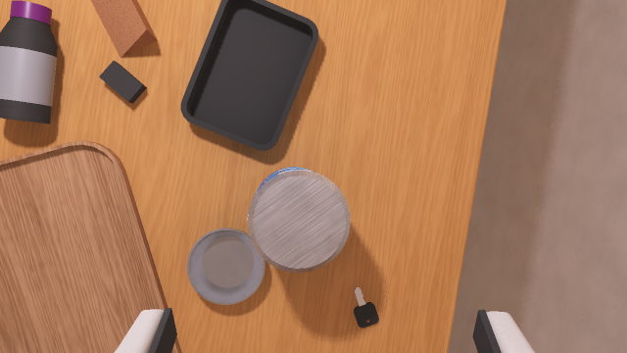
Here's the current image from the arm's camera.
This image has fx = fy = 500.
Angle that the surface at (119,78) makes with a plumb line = 90 degrees
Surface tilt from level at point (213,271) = 0 degrees
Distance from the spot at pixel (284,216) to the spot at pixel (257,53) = 17.2 cm
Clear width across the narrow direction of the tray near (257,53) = 7.9 cm
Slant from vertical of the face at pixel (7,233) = 90 degrees
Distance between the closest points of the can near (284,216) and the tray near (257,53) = 2.1 cm
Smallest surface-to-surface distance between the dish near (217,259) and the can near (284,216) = 0.8 cm
